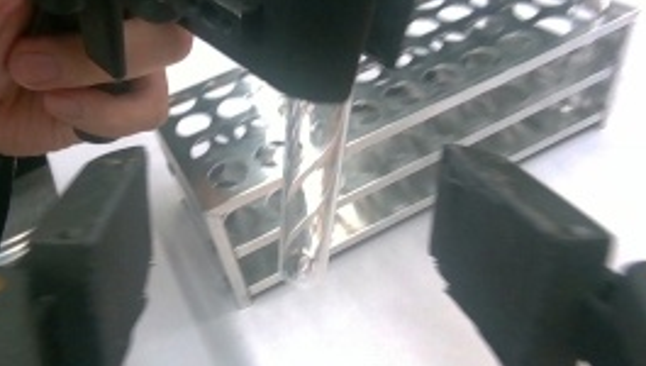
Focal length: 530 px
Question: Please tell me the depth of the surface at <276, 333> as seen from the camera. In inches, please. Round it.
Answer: Somewhere near 10in.

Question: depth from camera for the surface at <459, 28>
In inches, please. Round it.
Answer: 12in or so.

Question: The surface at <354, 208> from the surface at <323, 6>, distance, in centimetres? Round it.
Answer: It comes to 19cm.

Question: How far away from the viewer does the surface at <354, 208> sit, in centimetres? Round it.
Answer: Estimated at 28cm.

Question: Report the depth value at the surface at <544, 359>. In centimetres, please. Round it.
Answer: The depth is 9cm.

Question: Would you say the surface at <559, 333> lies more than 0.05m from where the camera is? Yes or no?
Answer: Yes

